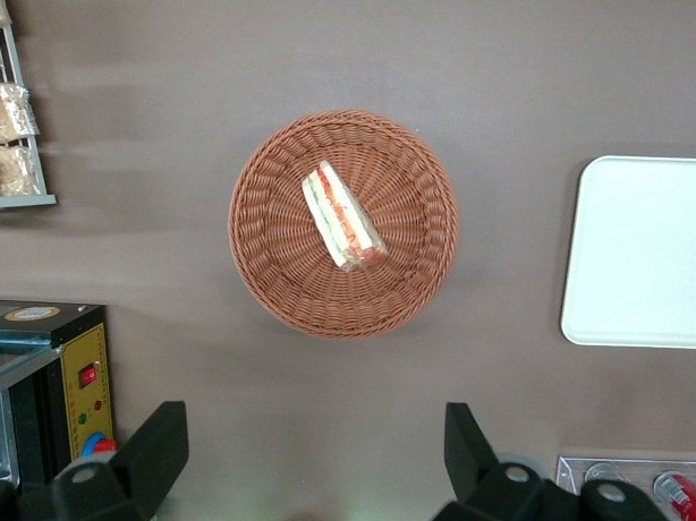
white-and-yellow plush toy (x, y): Not visible.
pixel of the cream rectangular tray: [644, 252]
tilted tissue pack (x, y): Tilted tissue pack not visible.
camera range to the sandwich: 20 in.
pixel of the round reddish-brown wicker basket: [270, 274]
